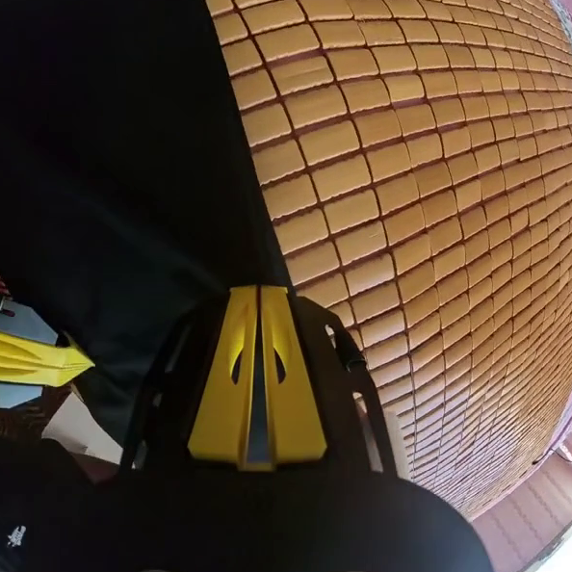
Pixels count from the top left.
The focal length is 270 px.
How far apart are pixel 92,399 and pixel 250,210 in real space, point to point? 198 mm
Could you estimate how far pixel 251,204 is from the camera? 150 mm
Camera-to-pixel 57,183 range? 116 mm
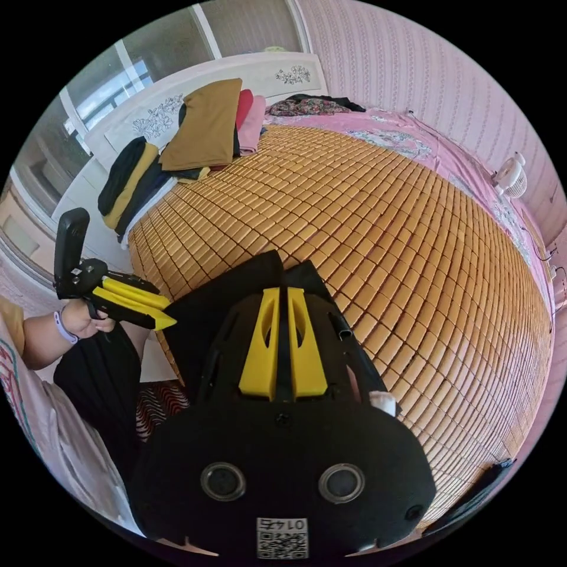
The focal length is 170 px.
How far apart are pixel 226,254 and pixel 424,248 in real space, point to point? 383 mm
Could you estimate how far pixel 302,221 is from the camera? 305 mm
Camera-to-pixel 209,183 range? 422 mm
